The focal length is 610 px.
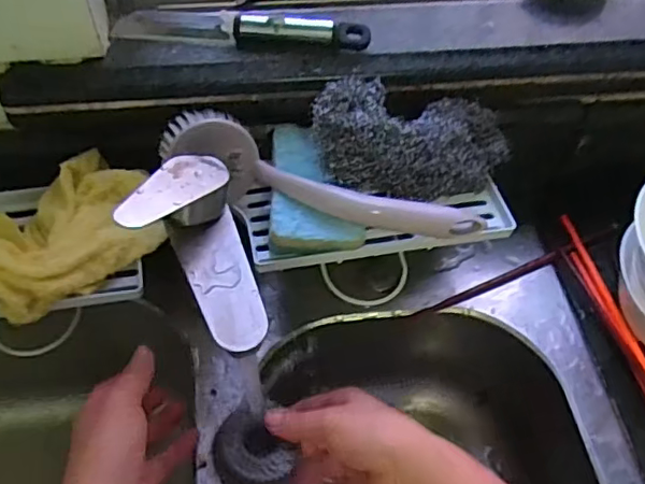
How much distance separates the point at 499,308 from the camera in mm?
537

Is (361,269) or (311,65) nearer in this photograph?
(311,65)

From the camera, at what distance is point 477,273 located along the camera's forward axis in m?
0.554

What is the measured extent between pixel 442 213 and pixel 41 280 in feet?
0.928

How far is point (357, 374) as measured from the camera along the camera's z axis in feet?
2.114

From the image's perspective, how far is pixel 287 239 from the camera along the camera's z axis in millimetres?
433

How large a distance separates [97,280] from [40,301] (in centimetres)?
3.9

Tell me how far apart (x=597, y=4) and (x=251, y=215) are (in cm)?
35.3

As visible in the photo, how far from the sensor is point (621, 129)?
550 mm

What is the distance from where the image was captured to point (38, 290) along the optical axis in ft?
1.371

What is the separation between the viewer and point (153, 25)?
0.473m

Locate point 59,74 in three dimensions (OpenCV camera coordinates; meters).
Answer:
(-0.195, -0.124, 0.455)

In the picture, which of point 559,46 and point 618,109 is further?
point 618,109

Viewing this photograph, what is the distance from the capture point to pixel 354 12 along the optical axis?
49.1 centimetres

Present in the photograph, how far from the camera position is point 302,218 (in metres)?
0.442

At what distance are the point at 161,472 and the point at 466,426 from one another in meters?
0.303

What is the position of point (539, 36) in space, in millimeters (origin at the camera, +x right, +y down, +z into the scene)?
(174, -165, 494)

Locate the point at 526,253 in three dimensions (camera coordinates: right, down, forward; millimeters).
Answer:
(188, 10, 567)

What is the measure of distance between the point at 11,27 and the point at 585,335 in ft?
1.666

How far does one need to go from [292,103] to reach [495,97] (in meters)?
0.165

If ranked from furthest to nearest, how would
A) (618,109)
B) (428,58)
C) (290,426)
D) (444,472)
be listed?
1. (618,109)
2. (428,58)
3. (290,426)
4. (444,472)

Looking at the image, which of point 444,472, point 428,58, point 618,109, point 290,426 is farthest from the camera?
point 618,109

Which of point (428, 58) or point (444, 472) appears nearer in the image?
point (444, 472)
